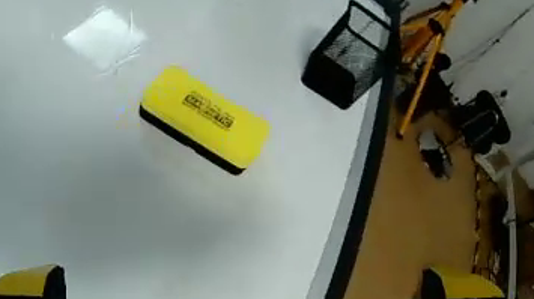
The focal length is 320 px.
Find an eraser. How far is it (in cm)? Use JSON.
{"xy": [203, 119], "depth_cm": 26.1}
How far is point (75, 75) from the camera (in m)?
0.263
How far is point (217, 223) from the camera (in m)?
0.250
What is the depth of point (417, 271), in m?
1.292
